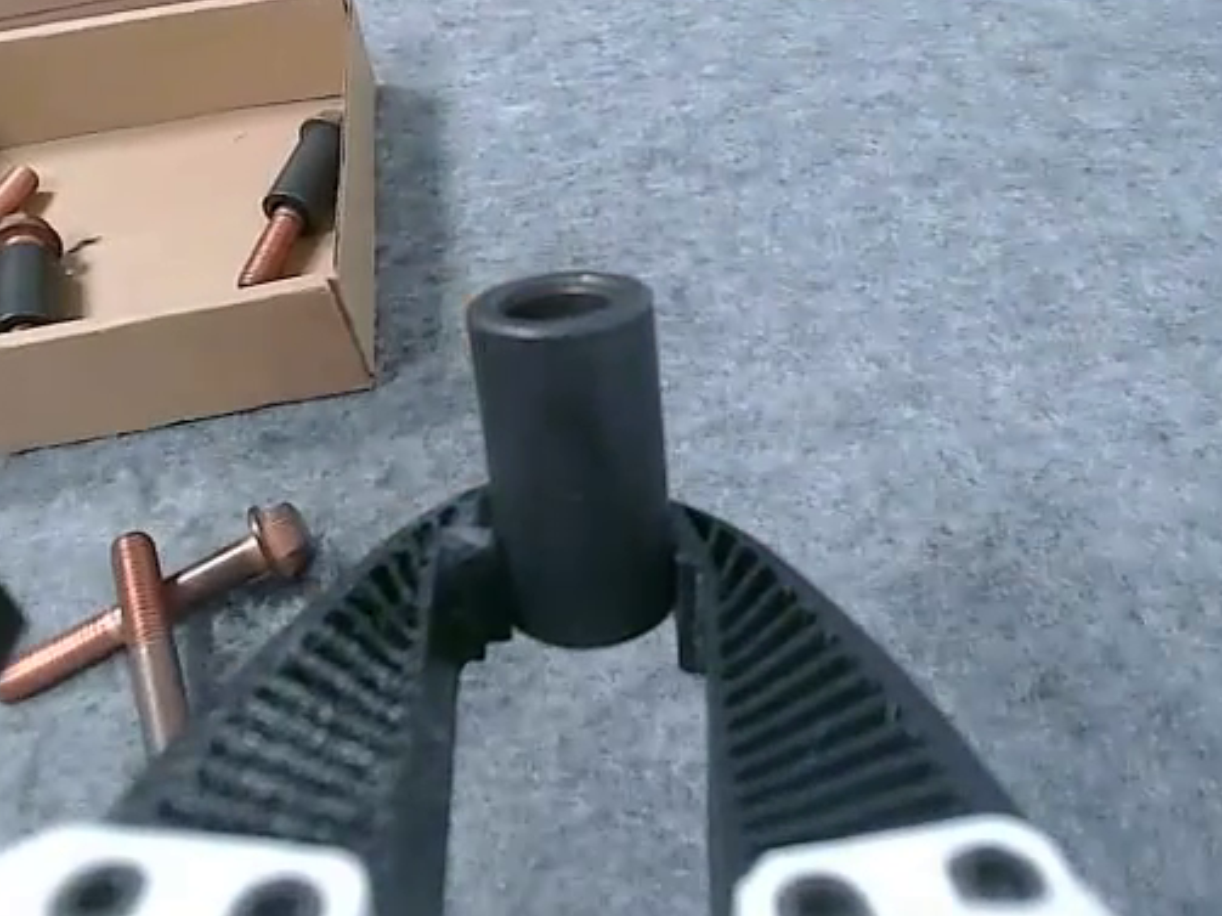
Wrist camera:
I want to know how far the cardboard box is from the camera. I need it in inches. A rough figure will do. 11in
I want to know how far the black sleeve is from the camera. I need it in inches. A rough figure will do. 5in
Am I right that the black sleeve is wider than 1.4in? nope
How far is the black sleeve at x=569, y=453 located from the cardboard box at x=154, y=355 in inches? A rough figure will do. 8in
